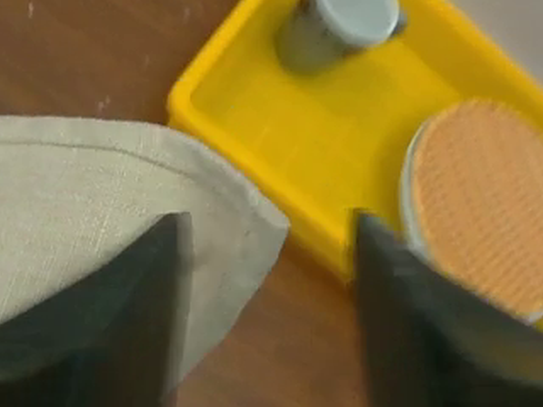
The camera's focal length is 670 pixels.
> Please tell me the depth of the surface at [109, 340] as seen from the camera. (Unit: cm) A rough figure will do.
9
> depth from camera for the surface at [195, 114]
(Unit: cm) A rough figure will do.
42
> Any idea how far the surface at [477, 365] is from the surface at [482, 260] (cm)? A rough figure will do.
47
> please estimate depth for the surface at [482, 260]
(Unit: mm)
516
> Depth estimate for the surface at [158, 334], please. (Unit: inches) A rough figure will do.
5
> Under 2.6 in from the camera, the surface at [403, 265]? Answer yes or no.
no
